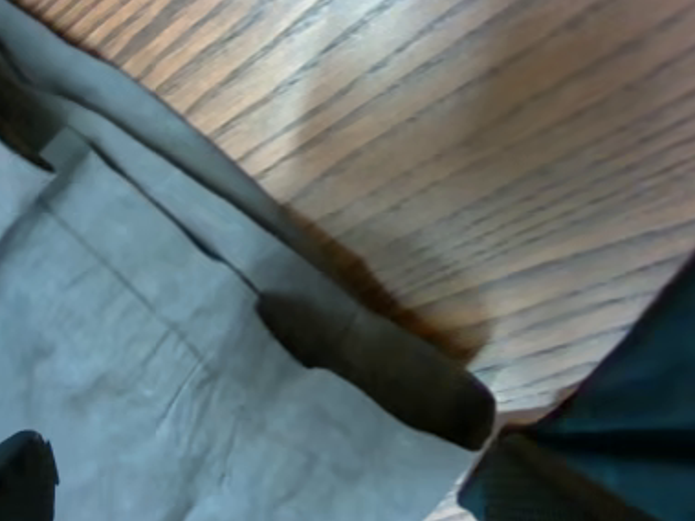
I need the distance from the fingertips to the grey fabric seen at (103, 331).
Options: 6.7 centimeters | 29.3 centimeters | 14.0 centimeters
14.0 centimeters
